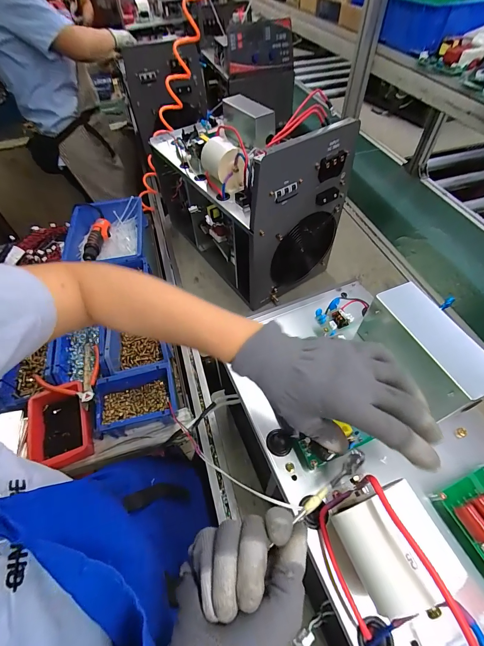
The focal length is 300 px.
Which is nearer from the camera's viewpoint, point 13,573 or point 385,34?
point 13,573

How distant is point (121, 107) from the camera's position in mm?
1501

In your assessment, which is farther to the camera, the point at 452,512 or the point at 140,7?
the point at 140,7

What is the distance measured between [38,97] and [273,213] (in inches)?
41.23

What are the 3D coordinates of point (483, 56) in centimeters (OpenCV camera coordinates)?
(48.4, -53.5, 59.7)

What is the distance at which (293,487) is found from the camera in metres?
0.32

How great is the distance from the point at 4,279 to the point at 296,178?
0.48 meters

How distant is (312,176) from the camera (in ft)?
1.84

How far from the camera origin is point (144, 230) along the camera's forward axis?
3.143 ft

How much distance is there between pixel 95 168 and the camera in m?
1.21

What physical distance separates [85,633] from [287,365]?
8.79 inches

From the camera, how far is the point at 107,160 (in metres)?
1.22

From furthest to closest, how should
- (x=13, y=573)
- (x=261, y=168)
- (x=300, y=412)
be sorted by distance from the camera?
(x=261, y=168), (x=300, y=412), (x=13, y=573)

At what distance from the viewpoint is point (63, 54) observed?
94.3cm

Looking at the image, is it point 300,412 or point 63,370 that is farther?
point 63,370

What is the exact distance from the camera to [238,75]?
106.8cm

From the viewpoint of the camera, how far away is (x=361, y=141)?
1.24 metres

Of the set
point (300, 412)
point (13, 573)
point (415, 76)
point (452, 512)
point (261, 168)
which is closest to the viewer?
point (13, 573)

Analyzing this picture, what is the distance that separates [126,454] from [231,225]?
0.55 metres

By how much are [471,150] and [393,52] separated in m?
0.78

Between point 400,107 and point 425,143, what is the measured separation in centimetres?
52.4

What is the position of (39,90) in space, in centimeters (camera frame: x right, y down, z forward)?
(-68.5, -78.4, 100.4)

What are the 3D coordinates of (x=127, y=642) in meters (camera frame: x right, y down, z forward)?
(-0.077, 0.215, 0.200)
